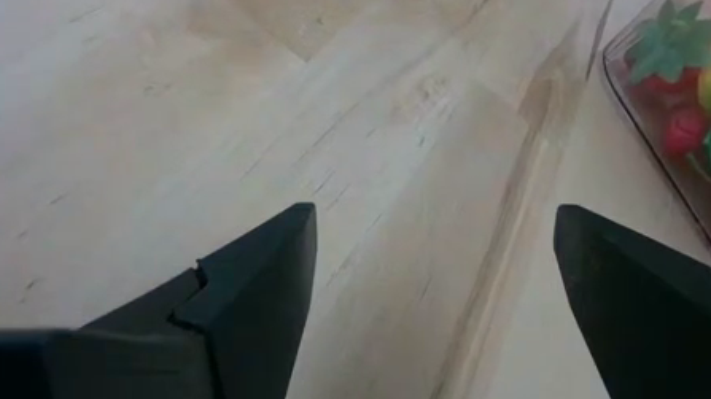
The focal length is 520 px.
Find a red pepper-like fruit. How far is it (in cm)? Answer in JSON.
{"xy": [689, 123], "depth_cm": 20.7}
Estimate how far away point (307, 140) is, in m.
0.14
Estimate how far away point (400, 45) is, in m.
0.17
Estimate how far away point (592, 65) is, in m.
0.23
